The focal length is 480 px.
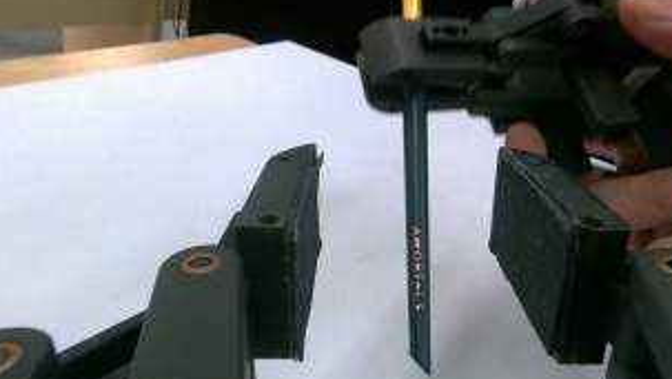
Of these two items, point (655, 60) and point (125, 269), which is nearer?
point (655, 60)

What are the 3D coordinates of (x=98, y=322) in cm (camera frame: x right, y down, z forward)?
(-9.8, 5.5, 20.5)

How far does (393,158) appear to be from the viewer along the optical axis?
15.58 inches

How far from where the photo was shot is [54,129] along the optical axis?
330 mm

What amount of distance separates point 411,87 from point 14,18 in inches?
69.36

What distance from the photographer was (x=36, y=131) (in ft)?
1.06

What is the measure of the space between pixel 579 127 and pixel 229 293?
0.16m

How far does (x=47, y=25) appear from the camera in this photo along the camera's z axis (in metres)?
1.59

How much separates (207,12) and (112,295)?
1.46 meters

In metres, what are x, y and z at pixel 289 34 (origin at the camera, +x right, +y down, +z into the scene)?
(-0.130, -0.439, 1.361)

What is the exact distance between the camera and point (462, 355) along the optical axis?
0.750ft

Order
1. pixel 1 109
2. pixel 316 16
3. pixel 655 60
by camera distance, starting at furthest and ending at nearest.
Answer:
1. pixel 316 16
2. pixel 1 109
3. pixel 655 60

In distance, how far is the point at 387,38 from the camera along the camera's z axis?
0.16 meters

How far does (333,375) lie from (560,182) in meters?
0.15

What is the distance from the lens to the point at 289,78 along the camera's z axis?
1.671ft

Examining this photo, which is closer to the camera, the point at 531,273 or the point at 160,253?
the point at 531,273

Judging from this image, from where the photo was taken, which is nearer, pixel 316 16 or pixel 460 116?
pixel 460 116

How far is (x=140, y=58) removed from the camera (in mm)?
524

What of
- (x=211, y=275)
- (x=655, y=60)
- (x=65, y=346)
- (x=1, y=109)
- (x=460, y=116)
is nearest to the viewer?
(x=211, y=275)

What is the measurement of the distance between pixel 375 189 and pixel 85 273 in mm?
192

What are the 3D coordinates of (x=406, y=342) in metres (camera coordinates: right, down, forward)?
(0.034, 0.073, 0.229)

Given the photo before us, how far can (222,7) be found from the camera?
1.47 metres
